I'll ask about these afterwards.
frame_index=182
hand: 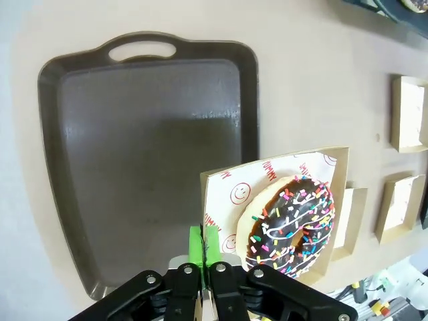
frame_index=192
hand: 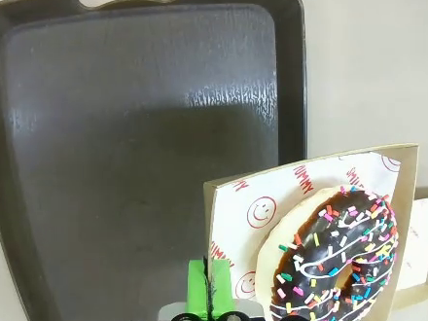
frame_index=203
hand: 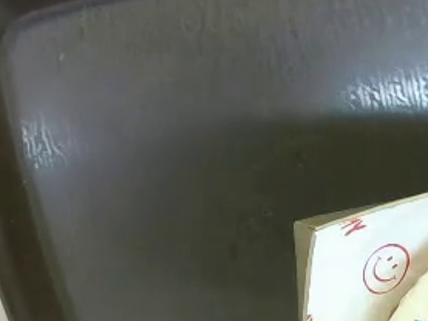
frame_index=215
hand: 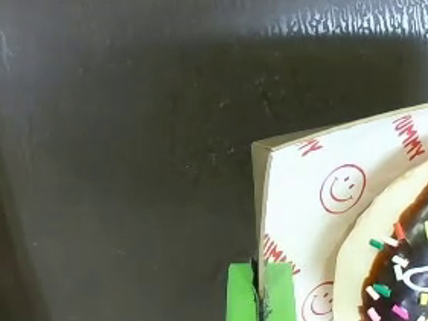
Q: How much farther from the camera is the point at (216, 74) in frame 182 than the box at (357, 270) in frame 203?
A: 6.3 in
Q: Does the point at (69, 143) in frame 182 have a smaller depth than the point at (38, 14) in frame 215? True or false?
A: False
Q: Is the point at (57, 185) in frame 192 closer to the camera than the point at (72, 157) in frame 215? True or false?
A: False
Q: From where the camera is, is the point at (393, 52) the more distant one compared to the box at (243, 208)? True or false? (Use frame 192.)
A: True
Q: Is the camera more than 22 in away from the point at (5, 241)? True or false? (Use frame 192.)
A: False
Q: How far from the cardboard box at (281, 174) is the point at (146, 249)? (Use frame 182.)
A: 10.7 in
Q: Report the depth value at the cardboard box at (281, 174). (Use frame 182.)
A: 6.6 in
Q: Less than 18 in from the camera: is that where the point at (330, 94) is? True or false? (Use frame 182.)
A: True
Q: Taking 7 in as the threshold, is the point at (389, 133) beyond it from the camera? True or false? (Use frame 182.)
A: True
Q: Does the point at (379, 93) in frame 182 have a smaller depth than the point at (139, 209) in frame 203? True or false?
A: False
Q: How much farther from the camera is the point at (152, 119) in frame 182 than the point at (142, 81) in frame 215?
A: 2.4 in
